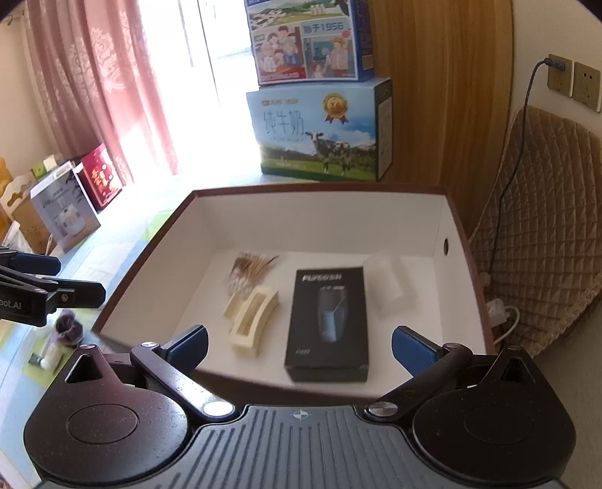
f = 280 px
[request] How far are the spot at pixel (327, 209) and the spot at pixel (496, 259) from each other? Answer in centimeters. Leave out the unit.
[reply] 54.2
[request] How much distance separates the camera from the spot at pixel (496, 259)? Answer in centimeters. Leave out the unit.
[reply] 60.8
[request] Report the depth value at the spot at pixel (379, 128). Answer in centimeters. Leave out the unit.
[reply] 44.4
